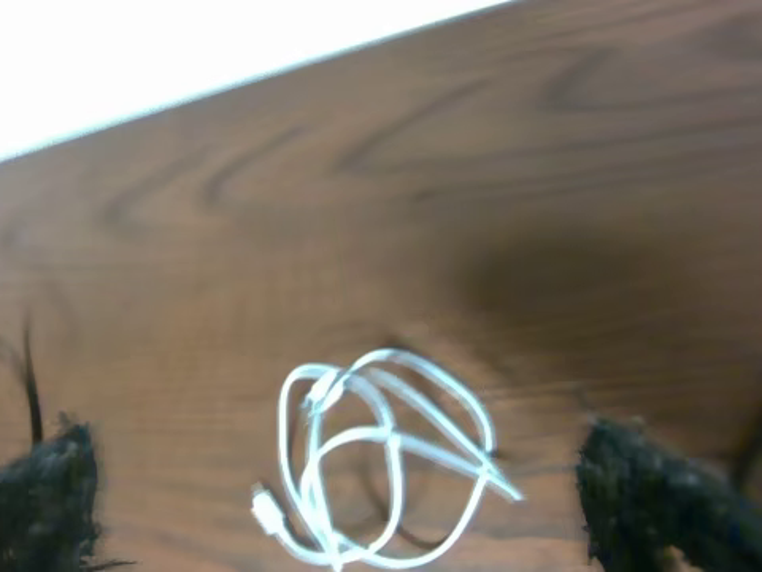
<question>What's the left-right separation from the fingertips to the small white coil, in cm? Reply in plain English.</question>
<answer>Probably 2.0 cm right.</answer>
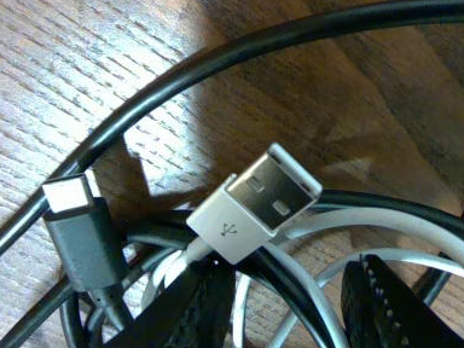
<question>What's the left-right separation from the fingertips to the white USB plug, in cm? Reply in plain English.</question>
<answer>Probably 0.3 cm left.</answer>
